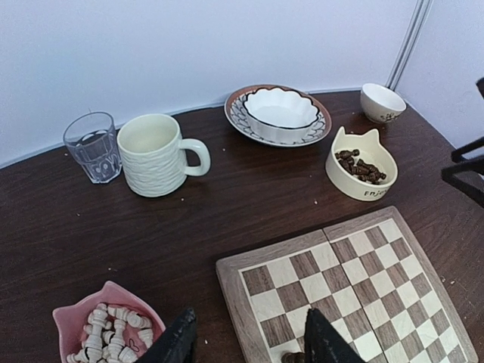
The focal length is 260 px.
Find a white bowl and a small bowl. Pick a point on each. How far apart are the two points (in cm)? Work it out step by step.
White bowl: at (281, 116), depth ≈ 49.6 cm
Small bowl: at (373, 153), depth ≈ 44.1 cm
Gap in the image plane ≈ 18.8 cm
Depth gap = 49.6 - 44.1 = 5.5 cm
Distance = sqrt(gap in the image plane^2 + depth gap^2) = sqrt(18.8^2 + 5.5^2) = 19.6 cm
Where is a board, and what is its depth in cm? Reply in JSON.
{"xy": [364, 270], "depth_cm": 28.8}
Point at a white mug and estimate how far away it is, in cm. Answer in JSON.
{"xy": [144, 136], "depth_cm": 35.6}
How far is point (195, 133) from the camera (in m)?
0.461
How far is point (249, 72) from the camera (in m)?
0.523
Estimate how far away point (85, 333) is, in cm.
21.4
